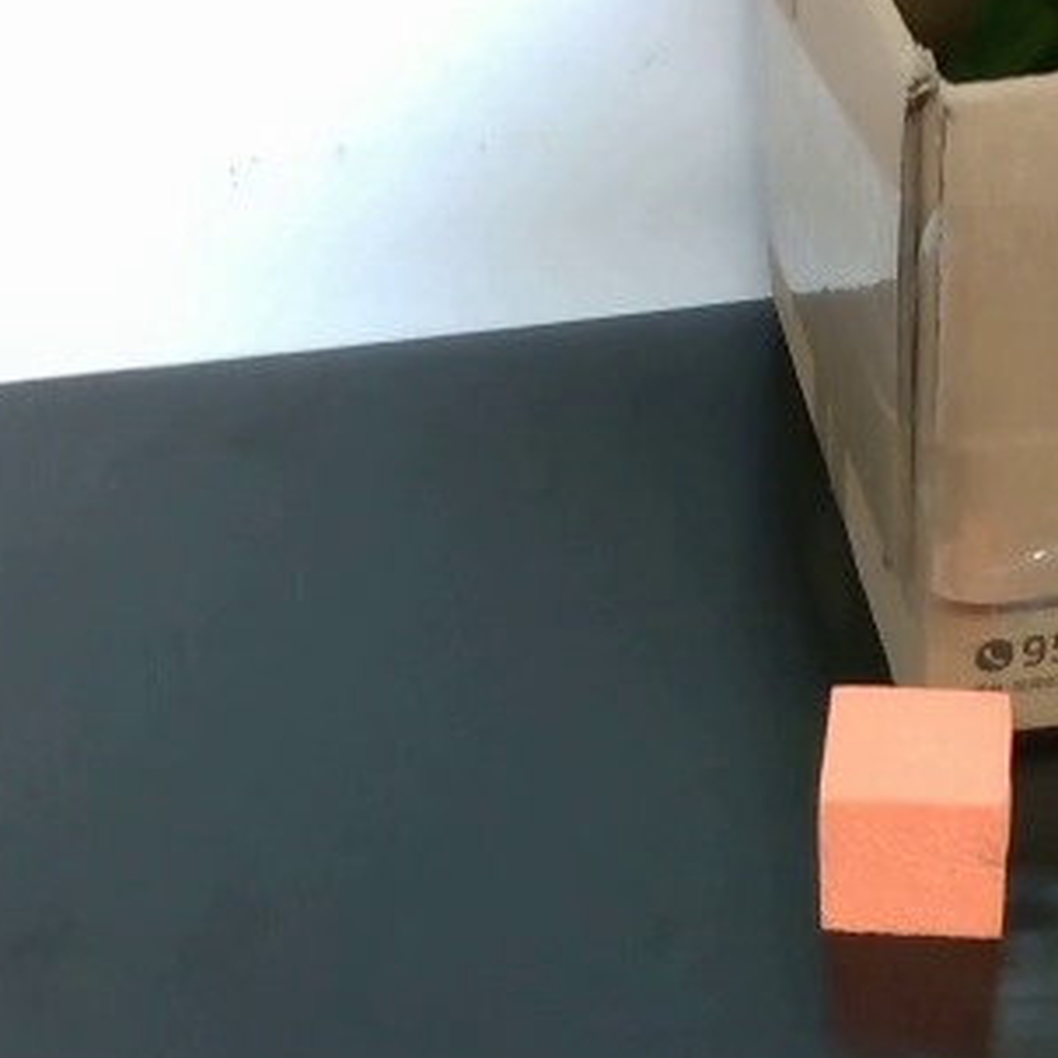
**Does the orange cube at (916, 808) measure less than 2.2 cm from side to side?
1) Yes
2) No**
2

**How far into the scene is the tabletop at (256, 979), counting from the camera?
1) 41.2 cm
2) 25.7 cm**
1

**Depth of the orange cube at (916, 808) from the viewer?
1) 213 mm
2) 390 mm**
2

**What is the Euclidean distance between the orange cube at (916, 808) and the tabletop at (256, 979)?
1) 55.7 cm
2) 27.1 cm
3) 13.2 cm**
3

